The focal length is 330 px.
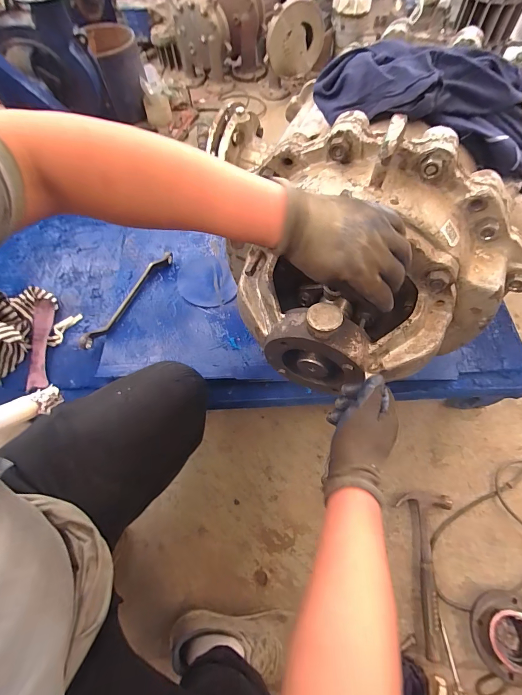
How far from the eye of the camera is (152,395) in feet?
1.878

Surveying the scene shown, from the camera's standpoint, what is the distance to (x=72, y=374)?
0.762 metres

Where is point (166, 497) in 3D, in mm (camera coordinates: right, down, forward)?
(-245, 386, 853)

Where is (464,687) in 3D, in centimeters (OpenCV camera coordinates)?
(40.5, 67.7, 65.8)

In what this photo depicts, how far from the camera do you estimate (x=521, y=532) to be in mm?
781

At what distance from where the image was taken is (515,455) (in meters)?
0.863

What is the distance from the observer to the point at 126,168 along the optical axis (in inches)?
11.53

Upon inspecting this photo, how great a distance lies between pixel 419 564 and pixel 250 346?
624 millimetres

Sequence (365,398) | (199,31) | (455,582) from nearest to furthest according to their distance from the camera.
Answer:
1. (365,398)
2. (455,582)
3. (199,31)

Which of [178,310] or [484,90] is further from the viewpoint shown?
[178,310]

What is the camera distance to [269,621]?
0.682 metres

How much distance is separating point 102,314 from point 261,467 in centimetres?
56.9

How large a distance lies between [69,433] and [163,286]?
0.434 m

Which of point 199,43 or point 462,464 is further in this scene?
point 199,43

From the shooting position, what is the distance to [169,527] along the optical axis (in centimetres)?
82.2

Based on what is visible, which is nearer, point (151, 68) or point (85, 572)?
point (85, 572)

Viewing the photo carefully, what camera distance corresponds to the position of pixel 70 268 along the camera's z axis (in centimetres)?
89.9

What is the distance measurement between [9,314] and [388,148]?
853mm

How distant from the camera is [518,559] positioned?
0.757 m

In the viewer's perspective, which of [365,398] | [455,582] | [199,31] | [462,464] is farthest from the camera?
[199,31]

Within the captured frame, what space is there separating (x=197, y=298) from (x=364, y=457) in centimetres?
59.6

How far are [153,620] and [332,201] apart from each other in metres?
0.888

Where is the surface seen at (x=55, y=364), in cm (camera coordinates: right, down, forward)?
(-48.0, 4.0, 77.2)
